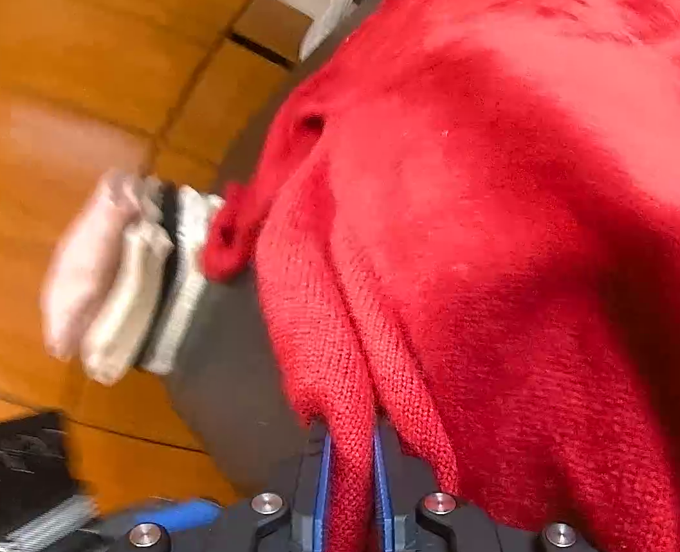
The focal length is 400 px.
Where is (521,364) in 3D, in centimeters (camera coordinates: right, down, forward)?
(4.7, 2.2, 9.4)

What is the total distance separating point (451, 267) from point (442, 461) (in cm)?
5.5

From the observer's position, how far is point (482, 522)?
0.213ft

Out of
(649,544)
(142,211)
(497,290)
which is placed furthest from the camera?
(142,211)

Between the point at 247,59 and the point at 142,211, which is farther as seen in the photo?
the point at 247,59

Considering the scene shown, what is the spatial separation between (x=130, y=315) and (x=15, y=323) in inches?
24.57

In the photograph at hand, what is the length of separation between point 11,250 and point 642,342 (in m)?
1.197

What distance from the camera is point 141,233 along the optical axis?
0.501m

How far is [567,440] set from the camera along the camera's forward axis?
7.7cm

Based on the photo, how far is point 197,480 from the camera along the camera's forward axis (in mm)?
956

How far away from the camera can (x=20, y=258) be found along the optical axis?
80.7cm

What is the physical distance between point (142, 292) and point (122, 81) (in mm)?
872

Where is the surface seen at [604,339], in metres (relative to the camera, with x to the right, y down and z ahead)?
(0.065, 0.014, 0.081)

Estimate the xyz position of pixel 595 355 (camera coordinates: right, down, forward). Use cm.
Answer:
(6.2, 1.8, 8.1)

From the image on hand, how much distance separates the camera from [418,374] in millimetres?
110

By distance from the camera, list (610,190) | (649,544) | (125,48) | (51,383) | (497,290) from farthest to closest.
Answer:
1. (125,48)
2. (51,383)
3. (497,290)
4. (610,190)
5. (649,544)

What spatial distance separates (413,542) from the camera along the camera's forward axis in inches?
2.50

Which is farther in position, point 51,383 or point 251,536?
point 51,383

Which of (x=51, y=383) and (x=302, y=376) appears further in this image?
(x=51, y=383)

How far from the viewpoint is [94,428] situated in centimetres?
84.6

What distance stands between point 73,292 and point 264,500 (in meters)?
0.577

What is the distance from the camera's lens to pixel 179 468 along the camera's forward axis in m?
0.937

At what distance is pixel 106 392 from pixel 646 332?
1094 millimetres
